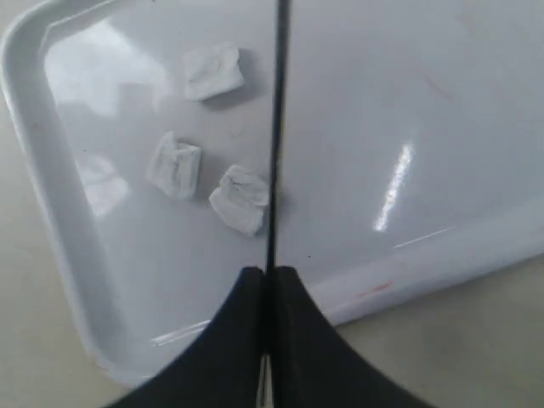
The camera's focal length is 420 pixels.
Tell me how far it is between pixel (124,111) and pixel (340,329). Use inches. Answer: 5.7 inches
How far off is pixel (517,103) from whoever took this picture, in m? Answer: 0.176 metres
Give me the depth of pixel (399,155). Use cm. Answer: 18.3 centimetres
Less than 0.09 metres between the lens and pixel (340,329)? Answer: no
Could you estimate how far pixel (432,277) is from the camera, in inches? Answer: 6.7 inches
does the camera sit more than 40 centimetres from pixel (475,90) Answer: no
